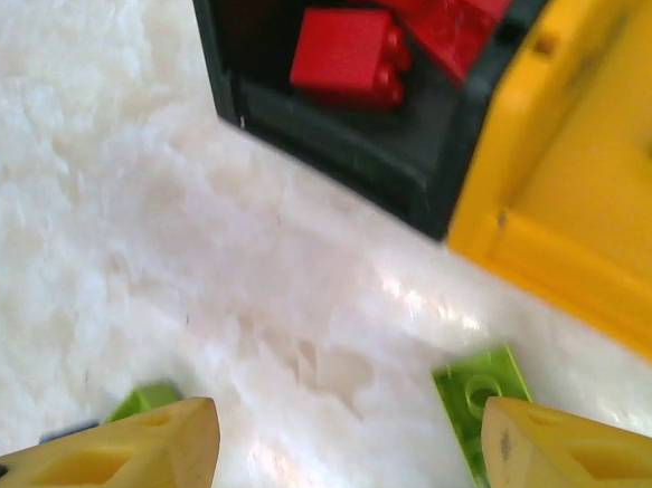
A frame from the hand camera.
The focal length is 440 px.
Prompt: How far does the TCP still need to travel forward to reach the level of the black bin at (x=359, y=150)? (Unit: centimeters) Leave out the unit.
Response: 9.5

